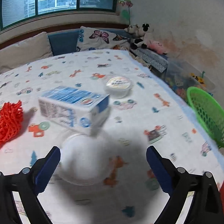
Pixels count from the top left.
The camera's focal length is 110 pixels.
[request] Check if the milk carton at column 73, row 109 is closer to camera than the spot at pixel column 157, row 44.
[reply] Yes.
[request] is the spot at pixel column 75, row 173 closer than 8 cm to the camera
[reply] No.
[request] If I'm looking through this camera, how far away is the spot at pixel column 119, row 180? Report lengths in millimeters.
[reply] 138 mm.
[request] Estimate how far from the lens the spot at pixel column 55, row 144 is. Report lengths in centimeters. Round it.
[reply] 16 cm.
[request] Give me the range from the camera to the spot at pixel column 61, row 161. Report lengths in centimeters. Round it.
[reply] 14 cm.
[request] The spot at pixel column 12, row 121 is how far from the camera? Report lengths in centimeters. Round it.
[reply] 13 cm.
